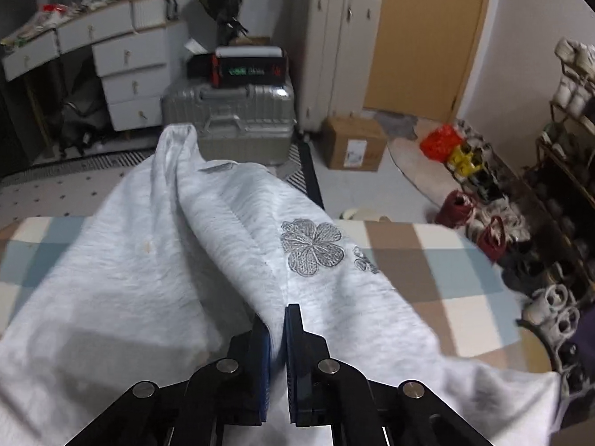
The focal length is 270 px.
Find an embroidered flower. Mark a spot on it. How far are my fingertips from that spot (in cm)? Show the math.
Where the fingertips would meet: pixel (282, 316), depth ≈ 12.9 cm
Embroidered flower: pixel (311, 246), depth ≈ 16.9 cm
Forward = object depth - fingertip depth = 16.9 - 12.9 = 4.0 cm
Right of the fingertips ≈ 1.9 cm
Down from the fingertips ≈ -3.3 cm
Distance = sqrt(forward^2 + right^2 + down^2) = sqrt(4.0^2 + 1.9^2 + (-3.3)^2) = 5.5 cm
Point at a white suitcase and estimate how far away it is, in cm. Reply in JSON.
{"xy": [337, 53], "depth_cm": 82.1}
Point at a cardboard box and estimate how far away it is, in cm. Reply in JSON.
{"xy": [355, 144], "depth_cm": 96.6}
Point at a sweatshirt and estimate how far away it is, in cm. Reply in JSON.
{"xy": [128, 288], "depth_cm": 15.0}
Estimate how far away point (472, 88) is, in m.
1.26
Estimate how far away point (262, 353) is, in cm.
8.8
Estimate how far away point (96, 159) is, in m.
1.03
